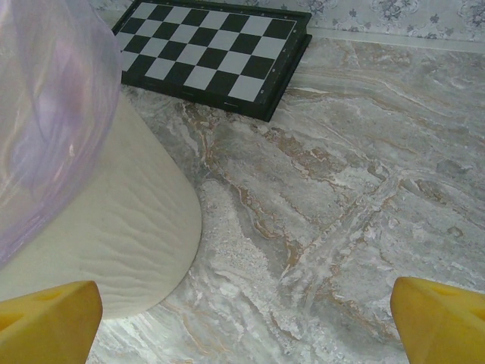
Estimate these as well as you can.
(1) Please give the horizontal and the vertical move that line up the jaws with the folded chessboard at pixel (212, 53). Report lengths in m. Answer in JSON. Count right and down as positive.
Solution: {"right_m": -0.048, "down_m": -0.058}
(2) In the approach direction, what's the distance between the fingertips and the folded chessboard at pixel (212, 53), in m? Answer in JSON.
Solution: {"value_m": 0.437}
